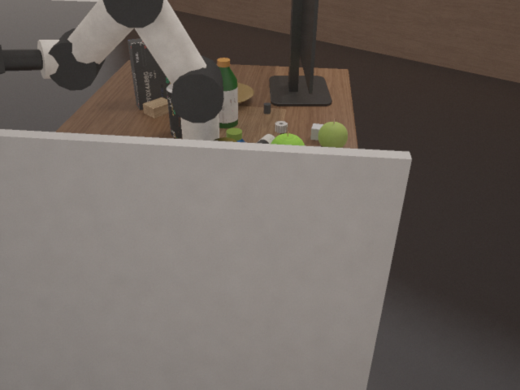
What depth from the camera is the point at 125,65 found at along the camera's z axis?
163.1 cm

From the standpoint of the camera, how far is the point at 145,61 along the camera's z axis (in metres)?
1.27

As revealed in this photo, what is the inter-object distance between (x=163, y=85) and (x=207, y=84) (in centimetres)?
44.1

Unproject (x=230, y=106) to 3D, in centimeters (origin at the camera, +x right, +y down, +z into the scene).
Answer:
(-7.2, -21.6, 120.7)

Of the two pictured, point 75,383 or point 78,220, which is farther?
point 75,383

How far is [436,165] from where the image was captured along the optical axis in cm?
250.8

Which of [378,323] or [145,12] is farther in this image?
[145,12]

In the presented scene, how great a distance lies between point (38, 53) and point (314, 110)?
682 mm

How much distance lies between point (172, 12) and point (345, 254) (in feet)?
1.73

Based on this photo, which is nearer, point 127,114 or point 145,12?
point 145,12

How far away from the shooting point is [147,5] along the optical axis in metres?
0.83

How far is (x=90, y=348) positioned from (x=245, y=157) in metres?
0.49

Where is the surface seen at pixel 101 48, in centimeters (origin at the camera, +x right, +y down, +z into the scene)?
(-30.3, -28.1, 95.5)

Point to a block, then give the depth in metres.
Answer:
(156, 107), 1.276 metres

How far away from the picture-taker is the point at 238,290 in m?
0.77

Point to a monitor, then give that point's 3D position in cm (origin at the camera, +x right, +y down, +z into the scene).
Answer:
(306, 52), at (11.2, -34.2, 119.5)

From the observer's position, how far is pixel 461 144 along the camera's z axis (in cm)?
270.4

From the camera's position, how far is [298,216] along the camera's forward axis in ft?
2.23

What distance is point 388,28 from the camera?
390.4 cm
